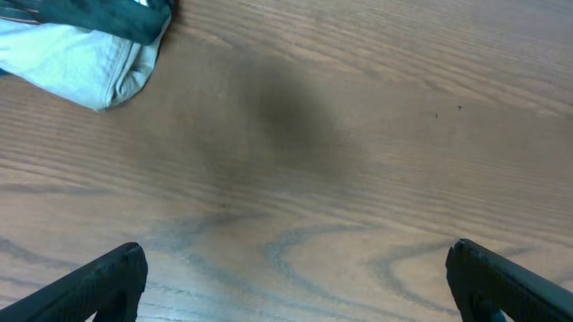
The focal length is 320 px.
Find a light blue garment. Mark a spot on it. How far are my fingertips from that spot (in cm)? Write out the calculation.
Where the fingertips would meet: pixel (295, 258), depth ≈ 9.5 cm
Light blue garment: pixel (81, 63), depth ≈ 27.6 cm
Ahead = object depth - fingertip depth = 27.6 - 9.5 = 18.1 cm
Right of the fingertips ≈ -18.7 cm
Down from the fingertips ≈ -10.4 cm
Straight-line distance = √(ahead² + right² + down²) = √(18.1² + (-18.7)² + (-10.4)²) = 28.0 cm
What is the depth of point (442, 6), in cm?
45.5
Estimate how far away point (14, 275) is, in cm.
26.0
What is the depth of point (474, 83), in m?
0.420
